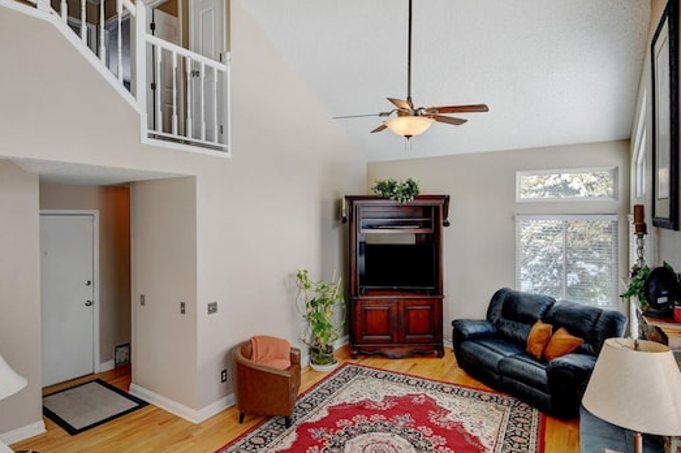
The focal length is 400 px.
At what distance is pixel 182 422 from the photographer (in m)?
3.93

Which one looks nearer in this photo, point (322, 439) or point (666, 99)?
point (666, 99)

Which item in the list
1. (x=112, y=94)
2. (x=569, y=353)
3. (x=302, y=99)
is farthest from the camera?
(x=302, y=99)

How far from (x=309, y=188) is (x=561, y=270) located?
3506mm

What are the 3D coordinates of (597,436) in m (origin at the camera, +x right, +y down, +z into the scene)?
(1.88, 1.54, 2.99)

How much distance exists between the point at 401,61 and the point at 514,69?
119 cm

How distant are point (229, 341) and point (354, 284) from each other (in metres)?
2.02

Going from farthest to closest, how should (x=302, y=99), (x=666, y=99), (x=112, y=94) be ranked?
1. (x=302, y=99)
2. (x=112, y=94)
3. (x=666, y=99)

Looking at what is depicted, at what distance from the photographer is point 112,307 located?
534cm

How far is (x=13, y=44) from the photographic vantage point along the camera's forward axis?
2453 mm

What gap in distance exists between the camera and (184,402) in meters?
4.06

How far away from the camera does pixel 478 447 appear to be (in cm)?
348

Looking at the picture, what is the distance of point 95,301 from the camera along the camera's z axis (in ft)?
16.9

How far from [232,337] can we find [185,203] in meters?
1.49

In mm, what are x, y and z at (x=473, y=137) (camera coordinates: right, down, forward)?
(1807, -1215, 5504)

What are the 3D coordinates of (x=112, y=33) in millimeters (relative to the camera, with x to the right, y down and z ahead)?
(-2984, -2532, 5244)

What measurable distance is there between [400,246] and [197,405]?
3250 mm

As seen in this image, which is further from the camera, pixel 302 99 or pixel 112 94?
pixel 302 99

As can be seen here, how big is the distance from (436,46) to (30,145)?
3.64 metres

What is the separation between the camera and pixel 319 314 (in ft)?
17.0

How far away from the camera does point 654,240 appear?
3219mm

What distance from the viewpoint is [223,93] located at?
4.18m
